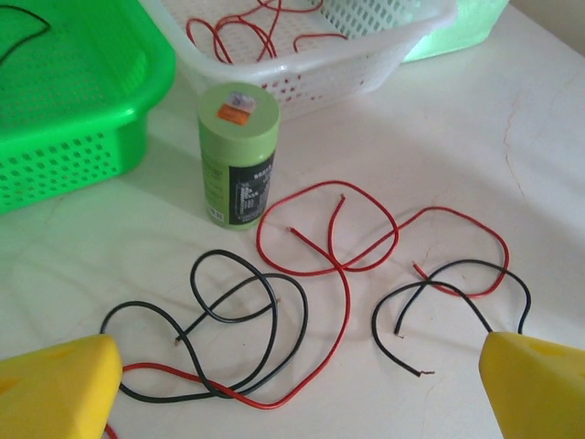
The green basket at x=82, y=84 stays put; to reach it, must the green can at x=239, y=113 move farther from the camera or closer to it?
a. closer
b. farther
b
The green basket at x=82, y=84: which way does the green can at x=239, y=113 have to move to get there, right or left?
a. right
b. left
b
